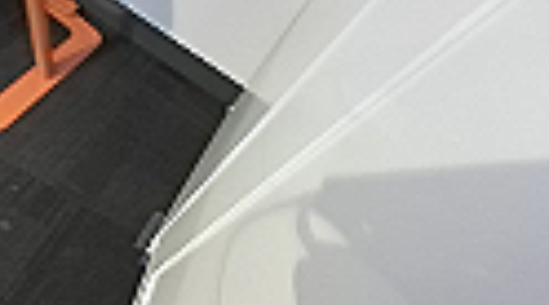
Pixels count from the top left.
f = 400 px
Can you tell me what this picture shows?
A large pale, smooth surface with white edges and a grey shadow on it fills the right side, with dark flooring and part of an orange frame visible on the left.
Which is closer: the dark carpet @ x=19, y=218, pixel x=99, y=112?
The dark carpet @ x=19, y=218 sits closer.
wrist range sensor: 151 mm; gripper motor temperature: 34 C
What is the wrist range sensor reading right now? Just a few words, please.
151 mm
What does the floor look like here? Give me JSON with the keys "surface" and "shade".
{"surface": "floor", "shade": "dark"}
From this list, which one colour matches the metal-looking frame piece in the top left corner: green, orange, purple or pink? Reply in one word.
Orange
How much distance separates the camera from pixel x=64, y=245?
I'd estimate 84.2 cm.
